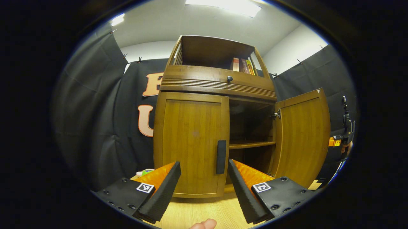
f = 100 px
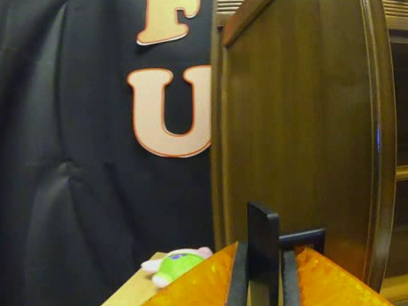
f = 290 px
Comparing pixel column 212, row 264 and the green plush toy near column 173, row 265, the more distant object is the green plush toy near column 173, row 265.
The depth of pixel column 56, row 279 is 0.772m.
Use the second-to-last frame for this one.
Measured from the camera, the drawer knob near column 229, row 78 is 0.386m away.
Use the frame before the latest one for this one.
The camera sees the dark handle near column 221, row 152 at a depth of 0.308m.
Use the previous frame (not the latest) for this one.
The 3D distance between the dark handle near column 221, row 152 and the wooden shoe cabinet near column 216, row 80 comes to 0.314m.
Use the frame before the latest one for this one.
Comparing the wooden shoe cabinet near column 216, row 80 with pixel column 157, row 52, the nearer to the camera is the wooden shoe cabinet near column 216, row 80.
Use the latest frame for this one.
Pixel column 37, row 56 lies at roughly 0.777m from the camera.
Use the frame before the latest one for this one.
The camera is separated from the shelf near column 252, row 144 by 0.370m.
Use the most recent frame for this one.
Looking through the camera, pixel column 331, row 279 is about 0.094m away.
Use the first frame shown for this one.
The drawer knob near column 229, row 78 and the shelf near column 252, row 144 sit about 0.326m from each other.
